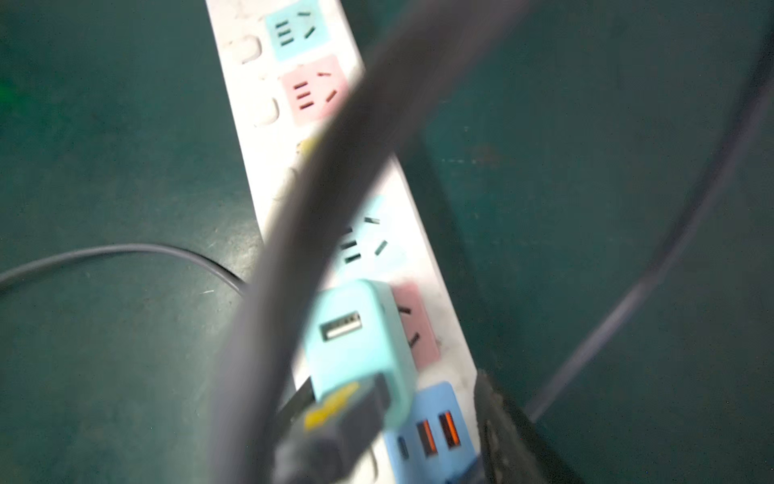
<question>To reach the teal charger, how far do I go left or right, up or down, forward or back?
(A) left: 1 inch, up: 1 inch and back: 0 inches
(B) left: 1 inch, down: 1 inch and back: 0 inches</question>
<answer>A</answer>
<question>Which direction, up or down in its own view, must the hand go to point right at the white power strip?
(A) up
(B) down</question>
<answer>A</answer>
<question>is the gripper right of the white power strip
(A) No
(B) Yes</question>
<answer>B</answer>
